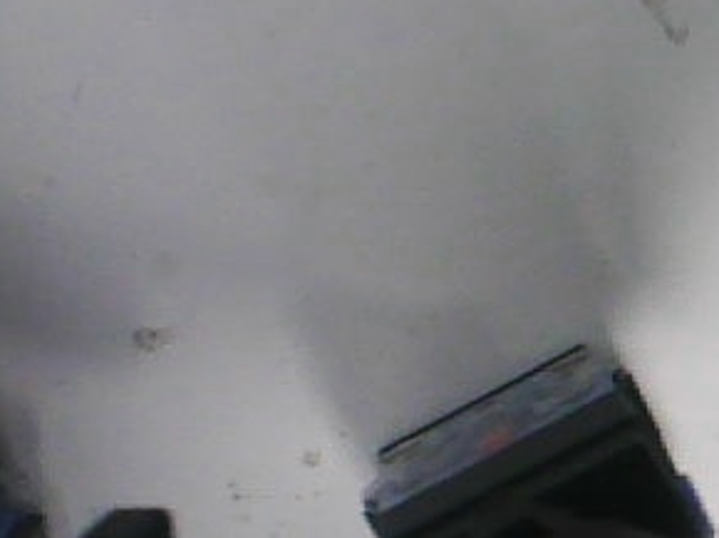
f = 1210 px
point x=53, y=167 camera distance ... 176 mm.
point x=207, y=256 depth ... 177 mm.
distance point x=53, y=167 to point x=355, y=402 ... 54 mm.
